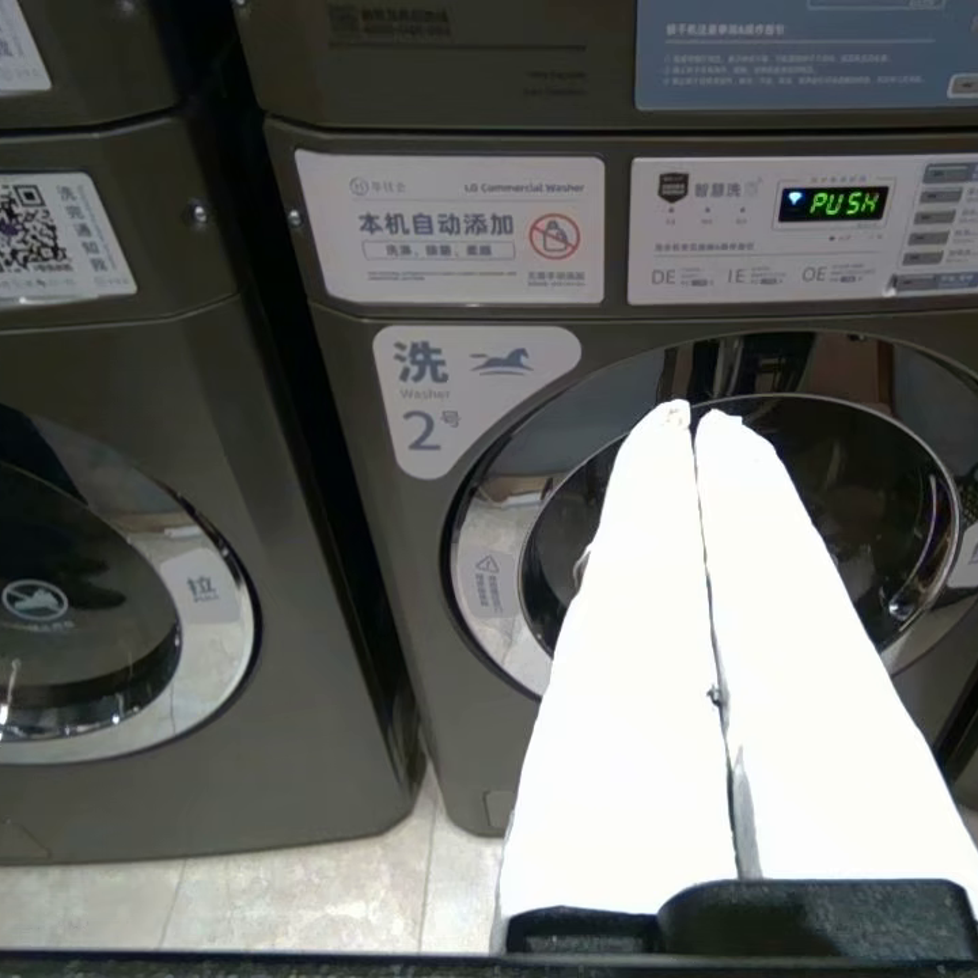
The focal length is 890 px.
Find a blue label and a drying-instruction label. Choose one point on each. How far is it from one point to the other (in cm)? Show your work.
Blue label: pixel (734, 56), depth: about 49.9 cm
Drying-instruction label: pixel (443, 228), depth: about 57.1 cm
Gap in the image plane: about 19.2 cm
Depth gap = 57.1 - 49.9 = 7.2 cm
Distance = sqrt(gap in the image plane^2 + depth gap^2) = sqrt(19.2^2 + 7.2^2) = 20.5 cm
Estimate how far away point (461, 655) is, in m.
0.919
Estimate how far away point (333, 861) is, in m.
1.207
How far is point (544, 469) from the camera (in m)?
0.734
